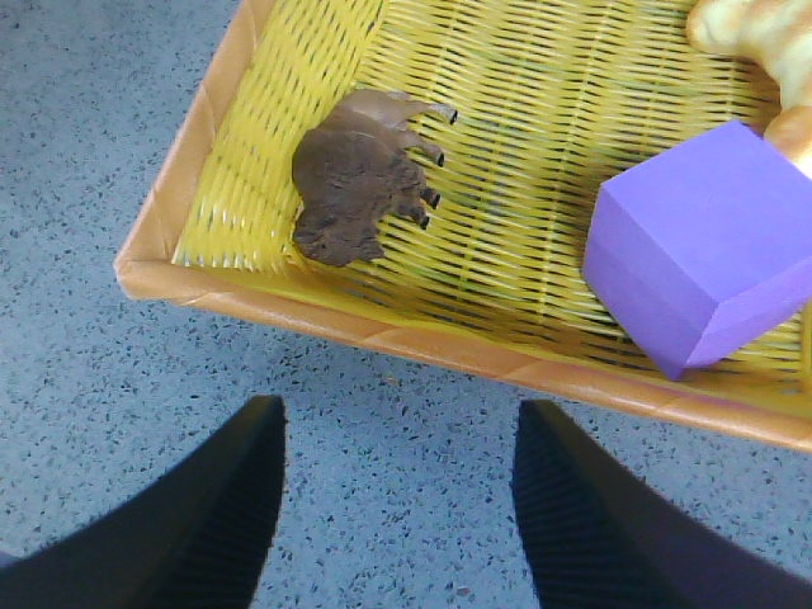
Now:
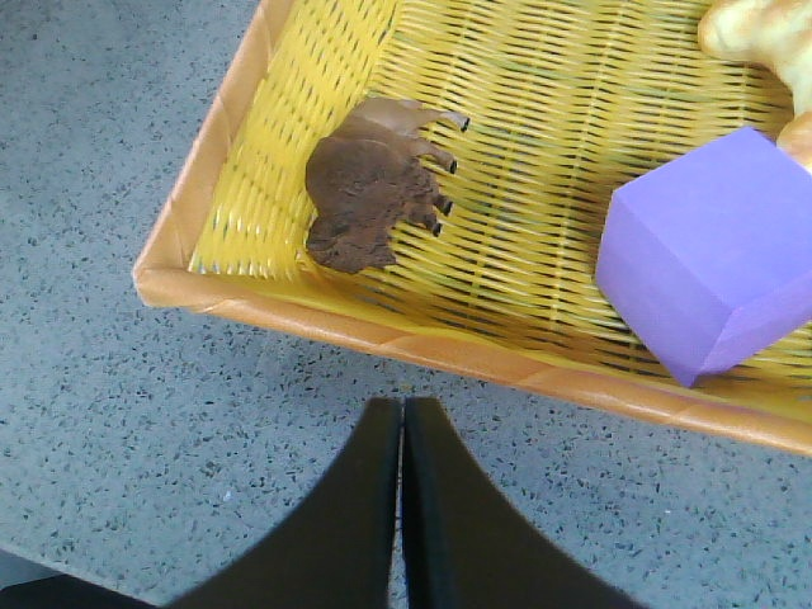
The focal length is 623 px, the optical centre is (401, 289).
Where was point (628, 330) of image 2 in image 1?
[615, 324]
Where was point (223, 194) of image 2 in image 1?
[208, 186]
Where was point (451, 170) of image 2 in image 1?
[438, 163]
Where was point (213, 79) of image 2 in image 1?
[199, 69]
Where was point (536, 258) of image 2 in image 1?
[523, 251]
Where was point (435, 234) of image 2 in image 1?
[423, 227]
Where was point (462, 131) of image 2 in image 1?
[450, 123]
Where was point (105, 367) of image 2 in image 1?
[89, 360]
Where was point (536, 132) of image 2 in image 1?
[524, 125]
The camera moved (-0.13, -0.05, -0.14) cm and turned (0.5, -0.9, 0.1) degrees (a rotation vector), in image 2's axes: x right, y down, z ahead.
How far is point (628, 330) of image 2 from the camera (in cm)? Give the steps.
In image 1: (615, 324)
Lens distortion: small
Corrected for the turn = (615, 324) rotated by (-0.5, 0.9, -0.1) degrees = (626, 329)
Parallax in x = 626 - 628 = -2 px, too small to triangulate
Estimated depth ≈ 26.0 cm
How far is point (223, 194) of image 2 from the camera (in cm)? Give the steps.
In image 1: (208, 186)
Lens distortion: small
Corrected for the turn = (208, 186) rotated by (-0.5, 0.9, -0.1) degrees = (219, 192)
Parallax in x = 219 - 223 = -4 px, too small to triangulate
Estimated depth ≈ 22.4 cm
